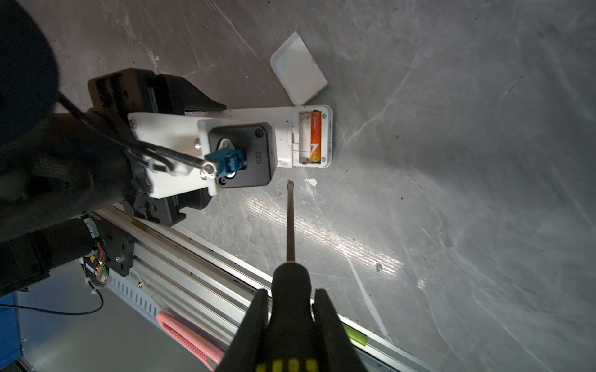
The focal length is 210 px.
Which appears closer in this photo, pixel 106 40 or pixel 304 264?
pixel 304 264

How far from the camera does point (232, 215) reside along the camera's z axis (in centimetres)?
26.2

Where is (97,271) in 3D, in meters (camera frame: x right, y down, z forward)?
(-0.355, 0.157, 0.382)

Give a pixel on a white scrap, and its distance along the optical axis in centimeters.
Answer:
(311, 182), 22.0 centimeters

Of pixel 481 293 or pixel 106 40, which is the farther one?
pixel 106 40

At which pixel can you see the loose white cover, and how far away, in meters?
[298, 69], 0.208 meters

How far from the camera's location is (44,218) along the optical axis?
0.363 ft

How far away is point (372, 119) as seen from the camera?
192mm

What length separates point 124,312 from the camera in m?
0.372

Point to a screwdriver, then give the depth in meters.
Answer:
[290,222], 0.143 meters

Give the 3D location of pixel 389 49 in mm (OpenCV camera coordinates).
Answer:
(84, -105, 179)

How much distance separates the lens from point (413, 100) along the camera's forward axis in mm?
179

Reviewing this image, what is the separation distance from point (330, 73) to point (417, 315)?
233 millimetres

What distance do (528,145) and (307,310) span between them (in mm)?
202

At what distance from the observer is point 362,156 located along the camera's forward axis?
0.199 m

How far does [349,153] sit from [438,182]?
7.9 cm

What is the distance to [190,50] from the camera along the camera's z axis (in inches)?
9.83

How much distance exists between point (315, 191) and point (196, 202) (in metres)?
0.114

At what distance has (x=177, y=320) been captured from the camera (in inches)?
12.69

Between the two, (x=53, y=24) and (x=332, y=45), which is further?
(x=53, y=24)
